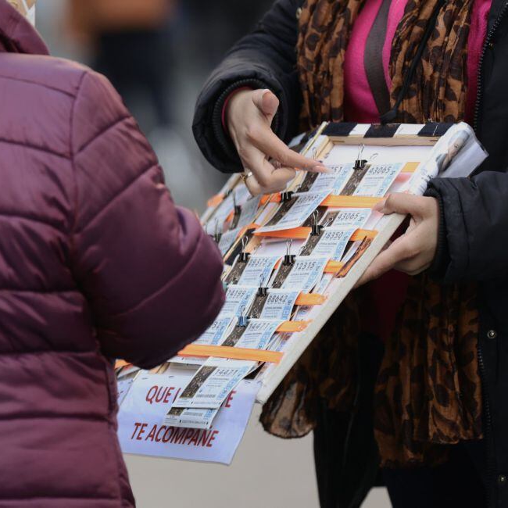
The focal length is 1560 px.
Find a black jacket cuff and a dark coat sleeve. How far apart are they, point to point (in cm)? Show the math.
Black jacket cuff: pixel (441, 243), depth ≈ 215.5 cm
Dark coat sleeve: pixel (135, 238), depth ≈ 181.8 cm
Offset across the image ≈ 43.4 cm
Depth offset = 215.5 - 181.8 = 33.7 cm
Distance = √(offset across the image² + depth offset²) = √(43.4² + 33.7²) = 54.9 cm
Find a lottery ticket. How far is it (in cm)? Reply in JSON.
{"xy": [212, 383], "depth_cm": 212.3}
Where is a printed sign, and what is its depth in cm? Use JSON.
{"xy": [179, 438], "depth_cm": 211.2}
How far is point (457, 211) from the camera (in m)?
2.150
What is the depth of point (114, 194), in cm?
180.9
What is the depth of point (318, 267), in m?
2.176
